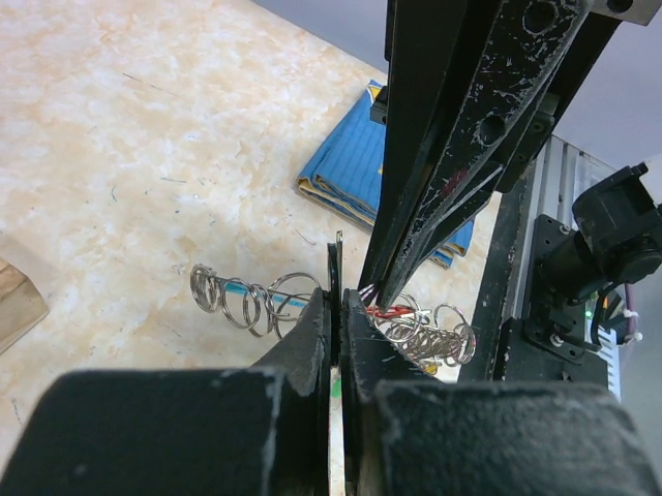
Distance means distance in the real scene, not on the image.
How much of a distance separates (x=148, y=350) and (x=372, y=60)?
541 mm

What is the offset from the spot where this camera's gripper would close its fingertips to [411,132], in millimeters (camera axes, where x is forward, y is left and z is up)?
(-17, -24, 57)

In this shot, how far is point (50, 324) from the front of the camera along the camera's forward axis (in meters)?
0.295

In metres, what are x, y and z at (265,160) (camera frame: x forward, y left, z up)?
(0.448, 0.079, 0.098)

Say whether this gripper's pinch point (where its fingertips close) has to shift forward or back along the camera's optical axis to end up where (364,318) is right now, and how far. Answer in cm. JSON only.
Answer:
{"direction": "back", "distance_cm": 3.7}

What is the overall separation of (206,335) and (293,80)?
0.373 metres

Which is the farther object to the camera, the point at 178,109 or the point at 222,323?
the point at 178,109

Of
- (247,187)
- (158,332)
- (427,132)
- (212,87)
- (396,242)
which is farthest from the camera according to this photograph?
(212,87)

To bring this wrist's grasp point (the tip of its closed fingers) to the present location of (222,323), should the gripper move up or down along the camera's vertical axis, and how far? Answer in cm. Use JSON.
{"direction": "down", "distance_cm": 4.3}

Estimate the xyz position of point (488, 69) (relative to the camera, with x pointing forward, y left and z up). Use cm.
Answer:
(11.3, -4.3, 5.1)

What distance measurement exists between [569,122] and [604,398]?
0.731 m

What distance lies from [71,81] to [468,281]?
479mm

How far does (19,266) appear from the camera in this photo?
311 millimetres

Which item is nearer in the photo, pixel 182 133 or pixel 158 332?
pixel 158 332

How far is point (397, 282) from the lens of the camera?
0.160 m

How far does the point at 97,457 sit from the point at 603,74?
0.724m

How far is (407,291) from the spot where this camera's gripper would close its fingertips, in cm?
26.8

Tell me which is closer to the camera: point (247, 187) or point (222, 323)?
point (222, 323)

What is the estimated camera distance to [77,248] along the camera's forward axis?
33.3 cm

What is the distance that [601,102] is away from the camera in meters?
0.599

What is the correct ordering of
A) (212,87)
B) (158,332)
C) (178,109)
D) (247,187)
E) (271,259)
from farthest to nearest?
1. (212,87)
2. (178,109)
3. (247,187)
4. (271,259)
5. (158,332)

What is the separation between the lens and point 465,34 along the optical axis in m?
0.114

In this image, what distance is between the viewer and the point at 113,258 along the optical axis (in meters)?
0.337

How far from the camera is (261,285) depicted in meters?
0.363

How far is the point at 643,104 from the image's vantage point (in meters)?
0.578

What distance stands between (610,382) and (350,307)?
41.8 cm

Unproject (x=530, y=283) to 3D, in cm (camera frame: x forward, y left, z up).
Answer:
(45.0, -21.7, -3.9)
